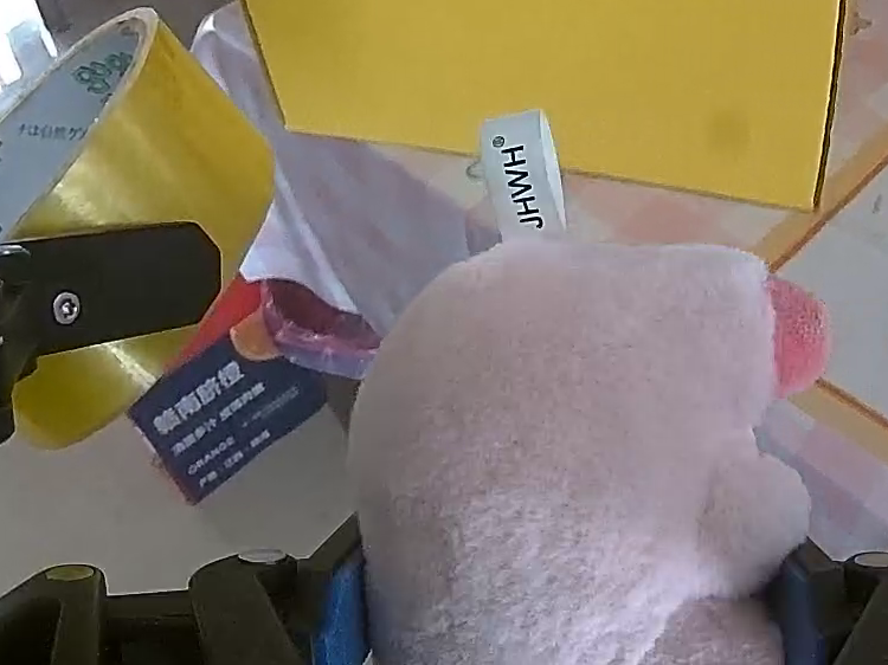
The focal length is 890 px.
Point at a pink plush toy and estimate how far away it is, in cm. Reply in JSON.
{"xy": [587, 470], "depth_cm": 10.3}
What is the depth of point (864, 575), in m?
0.094
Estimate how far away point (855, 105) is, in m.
0.368
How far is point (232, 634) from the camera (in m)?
0.077
